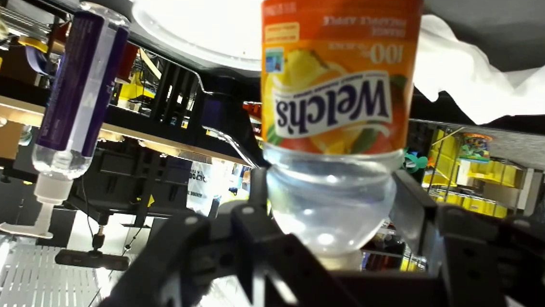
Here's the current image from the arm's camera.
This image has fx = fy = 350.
### Is the spot at x=87, y=287 further away from the camera than the spot at x=202, y=243?
Yes

### Please tell me the depth of the spot at x=345, y=41 as seen from the camera. Tell me briefly.
Roughly 0.4 feet from the viewpoint.

### Let me check the distance from the spot at x=6, y=144 to the spot at x=59, y=229. Answer in a sentence.
They're about 10.2 feet apart.

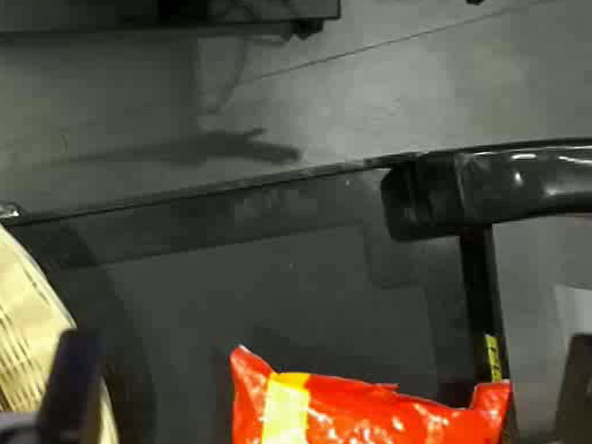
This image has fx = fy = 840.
### Is the spot at x=56, y=244 further away from the camera than the spot at x=27, y=20?
No

### Please tell me the depth of the spot at x=399, y=17 as seen from the camera. Tell me briefly.
Roughly 4.6 feet from the viewpoint.

### Let me check the distance from the spot at x=577, y=299 to the spot at x=153, y=14. Answer in a sentence.
They're about 2.6 feet apart.

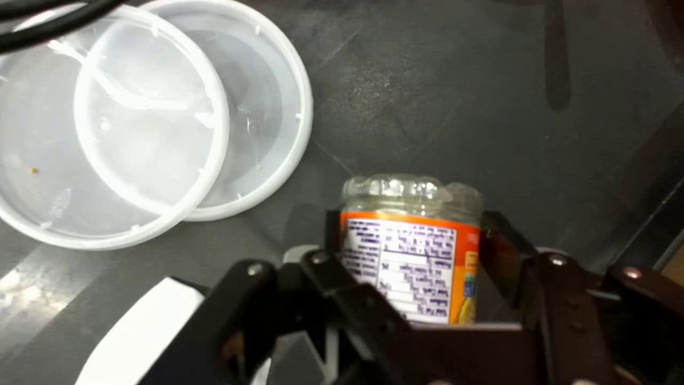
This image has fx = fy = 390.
### Is the spot at x=452, y=201 further away from the camera than the spot at x=572, y=194?
No

### Please tell me the depth of the spot at x=484, y=50 as seen from the camera. Tell me briefly.
Roughly 0.7 feet from the viewpoint.

### Let me check the distance from the spot at x=452, y=201 to the spot at x=215, y=297. Answer in a sentence.
They're about 0.3 feet apart.

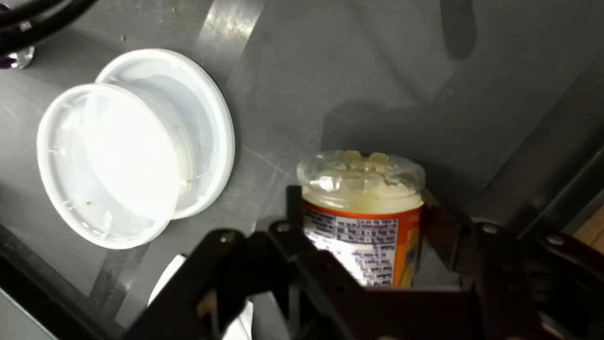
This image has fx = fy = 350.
### Is the spot at x=98, y=193 further away from the camera than the spot at x=252, y=155?
Yes

### Please tell me the depth of the spot at x=98, y=220 as seen from the camera. Tell me briefly.
Roughly 0.9 feet from the viewpoint.

### Let me check the distance from the spot at x=57, y=44 to the spot at x=331, y=185. Answer in a sentence.
They're about 0.8 feet apart.

